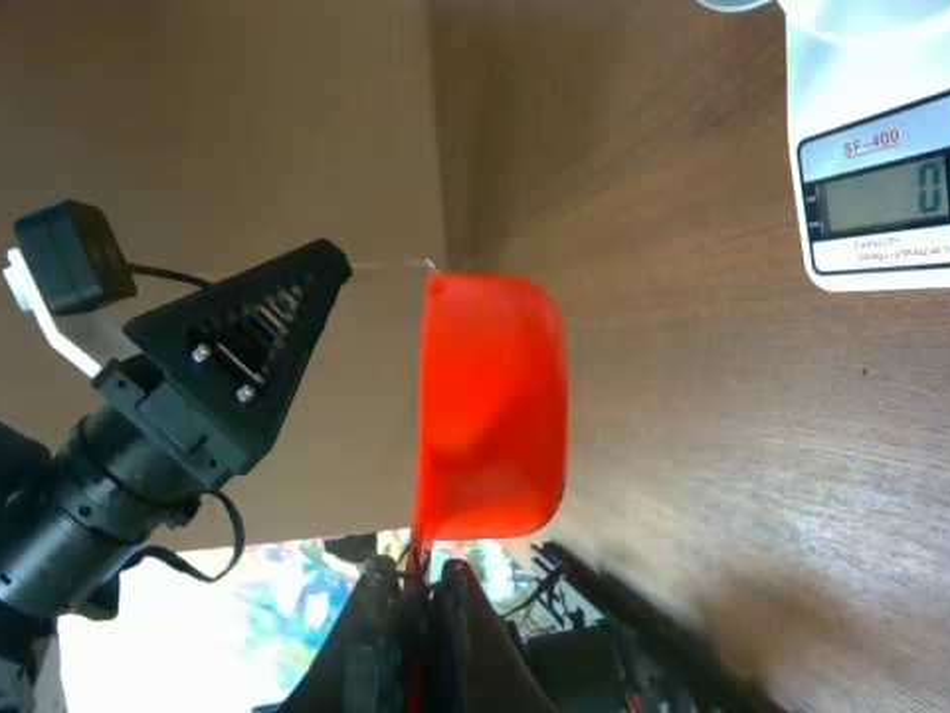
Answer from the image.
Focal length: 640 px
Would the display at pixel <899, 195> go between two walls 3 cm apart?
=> Yes
